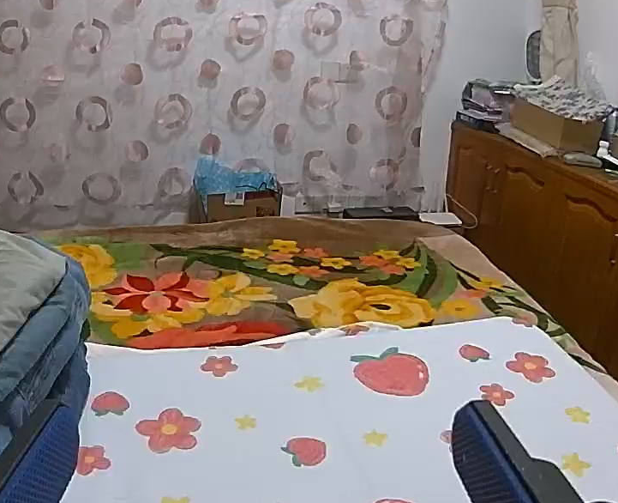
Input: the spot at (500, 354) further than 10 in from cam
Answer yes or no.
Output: Yes.
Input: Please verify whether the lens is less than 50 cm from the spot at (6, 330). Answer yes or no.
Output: Yes.
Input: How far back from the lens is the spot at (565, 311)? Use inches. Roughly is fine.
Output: I'd say 67 in.
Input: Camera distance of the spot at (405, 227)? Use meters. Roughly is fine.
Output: The depth is 1.69 m.
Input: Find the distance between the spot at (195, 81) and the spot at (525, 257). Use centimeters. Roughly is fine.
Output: Roughly 144 cm.
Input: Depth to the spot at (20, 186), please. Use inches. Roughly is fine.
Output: Approximately 76 in.
